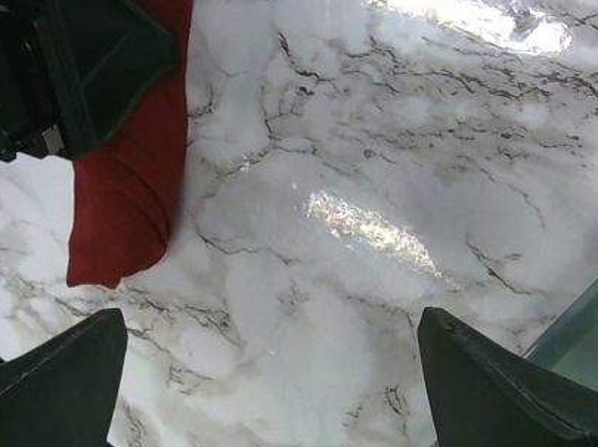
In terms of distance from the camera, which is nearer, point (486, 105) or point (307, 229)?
point (486, 105)

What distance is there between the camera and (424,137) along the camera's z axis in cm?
21.7

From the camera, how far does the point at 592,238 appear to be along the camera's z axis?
0.194 meters

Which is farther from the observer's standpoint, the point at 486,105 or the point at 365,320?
the point at 365,320

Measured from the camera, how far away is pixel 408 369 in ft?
0.769

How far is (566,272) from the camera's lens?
20.0 centimetres

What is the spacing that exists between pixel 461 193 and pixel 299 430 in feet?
0.435

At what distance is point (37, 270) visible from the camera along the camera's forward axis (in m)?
0.341

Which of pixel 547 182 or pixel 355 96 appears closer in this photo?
pixel 547 182

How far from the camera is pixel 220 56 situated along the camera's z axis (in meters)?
0.256

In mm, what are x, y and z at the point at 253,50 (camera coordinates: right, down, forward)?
(-19, -73, 247)

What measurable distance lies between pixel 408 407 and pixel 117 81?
0.175 metres

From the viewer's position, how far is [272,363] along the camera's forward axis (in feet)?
0.876

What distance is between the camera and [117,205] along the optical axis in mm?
253

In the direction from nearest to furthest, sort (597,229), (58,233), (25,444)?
(25,444), (597,229), (58,233)

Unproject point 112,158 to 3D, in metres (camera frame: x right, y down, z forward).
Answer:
(-0.079, -0.028, 0.247)

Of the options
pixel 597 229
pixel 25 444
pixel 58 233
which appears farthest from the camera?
pixel 58 233

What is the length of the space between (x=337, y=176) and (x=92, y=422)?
14.4cm

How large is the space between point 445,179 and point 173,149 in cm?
12.2

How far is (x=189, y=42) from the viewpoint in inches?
10.33

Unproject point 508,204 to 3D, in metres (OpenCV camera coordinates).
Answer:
(0.074, -0.007, 0.206)

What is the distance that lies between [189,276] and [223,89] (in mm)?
91

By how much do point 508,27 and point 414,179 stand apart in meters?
0.061
